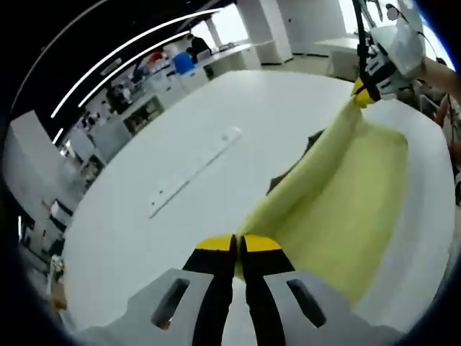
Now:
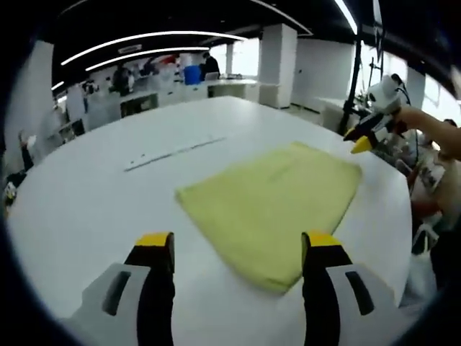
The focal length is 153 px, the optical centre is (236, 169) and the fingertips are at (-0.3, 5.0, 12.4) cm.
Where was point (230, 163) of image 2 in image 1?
[259, 175]
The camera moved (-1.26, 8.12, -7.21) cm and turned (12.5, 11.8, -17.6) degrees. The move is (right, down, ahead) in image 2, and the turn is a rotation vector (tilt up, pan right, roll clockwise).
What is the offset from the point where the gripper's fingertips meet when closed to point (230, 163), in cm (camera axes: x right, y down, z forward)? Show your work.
Same point in image 1: (259, 175)
Lens distortion: small
Without the rotation = (259, 175) rotated by (-12.5, -11.8, 17.6) degrees = (220, 211)
Shift in y = 211 − 163 = 48 px
Pixels from centre = 211 − 169 = 42 px
Depth = (focal length × move down − pixels from centre × move ahead) / shift = (153 × 8.12 − 42 × (-7.21)) / 48 = (1242.36 − (-302.82)) / 48 = 1545.18 / 48 = 32.2 cm
Right of the camera = (x − centre x) × depth / focal length = (230 − 236) × 32.2 / 153 = -1.3 cm
Down from the camera = (y − centre y) × depth / focal length = (163 − 169) × 32.2 / 153 = -1.3 cm
From the fingertips = (right, down, depth) − fingertips = (-1.3, -1.3, 32.2) − (-0.3, 5.0, 12.4) = (-1.0, -6.3, 19.8) cm
Between the fingers? no
